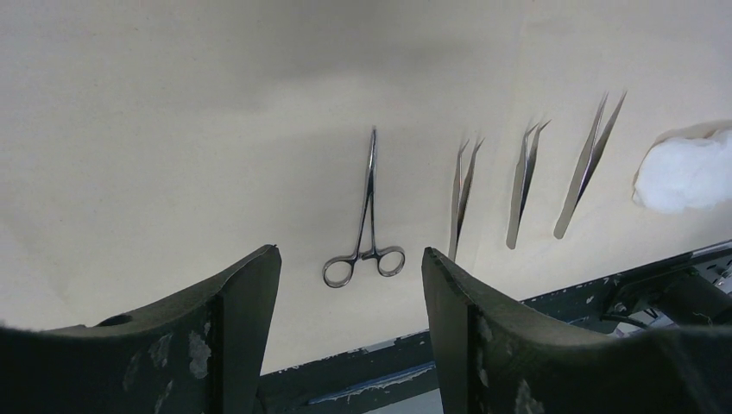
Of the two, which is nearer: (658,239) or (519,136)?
(519,136)

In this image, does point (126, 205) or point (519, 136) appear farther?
point (519, 136)

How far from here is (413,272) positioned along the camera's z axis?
1.013 ft

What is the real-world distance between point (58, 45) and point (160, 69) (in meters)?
0.038

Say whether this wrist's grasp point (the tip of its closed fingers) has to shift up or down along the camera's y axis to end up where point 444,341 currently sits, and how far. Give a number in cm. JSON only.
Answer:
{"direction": "down", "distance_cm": 2.1}

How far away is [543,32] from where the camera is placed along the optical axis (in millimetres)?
221

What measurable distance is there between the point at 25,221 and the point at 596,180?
1.296 feet

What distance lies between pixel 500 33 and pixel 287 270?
0.204 meters

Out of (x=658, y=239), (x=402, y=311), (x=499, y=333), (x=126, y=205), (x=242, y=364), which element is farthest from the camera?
(x=658, y=239)

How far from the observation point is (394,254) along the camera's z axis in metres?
0.290

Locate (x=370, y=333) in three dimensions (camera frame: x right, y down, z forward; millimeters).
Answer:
(5, 113, 338)

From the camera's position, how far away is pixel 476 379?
0.254ft

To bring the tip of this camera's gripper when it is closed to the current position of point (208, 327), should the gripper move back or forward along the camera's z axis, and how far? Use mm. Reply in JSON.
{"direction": "back", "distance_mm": 68}

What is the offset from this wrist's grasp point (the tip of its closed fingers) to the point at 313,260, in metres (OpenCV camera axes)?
(-0.031, 0.020, 0.119)

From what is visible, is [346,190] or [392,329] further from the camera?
[392,329]

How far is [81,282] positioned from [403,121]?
8.52 inches

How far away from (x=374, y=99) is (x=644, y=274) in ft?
1.386

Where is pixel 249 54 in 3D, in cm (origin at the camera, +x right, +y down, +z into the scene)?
(-5.6, -7.5, 18.0)

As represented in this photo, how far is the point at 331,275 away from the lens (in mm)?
282

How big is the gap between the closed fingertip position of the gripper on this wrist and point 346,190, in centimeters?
9.8

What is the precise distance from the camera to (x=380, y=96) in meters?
0.213

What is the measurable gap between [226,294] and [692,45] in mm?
347

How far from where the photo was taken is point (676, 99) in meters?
0.289

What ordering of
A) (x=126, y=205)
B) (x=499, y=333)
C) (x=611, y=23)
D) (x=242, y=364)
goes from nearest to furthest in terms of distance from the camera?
(x=499, y=333) < (x=242, y=364) < (x=126, y=205) < (x=611, y=23)

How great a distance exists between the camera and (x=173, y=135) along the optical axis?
190mm

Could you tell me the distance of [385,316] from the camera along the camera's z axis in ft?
1.083

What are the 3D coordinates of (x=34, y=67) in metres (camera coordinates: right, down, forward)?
(-0.140, -0.060, 0.156)
